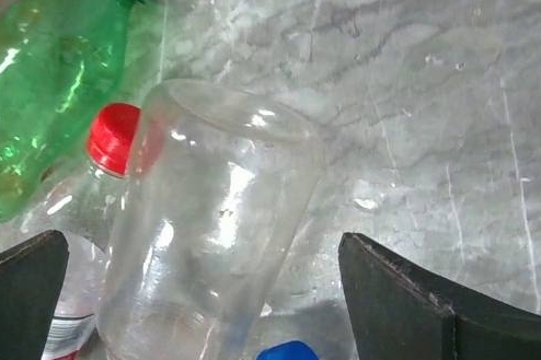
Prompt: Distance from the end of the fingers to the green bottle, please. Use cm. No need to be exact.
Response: 12 centimeters

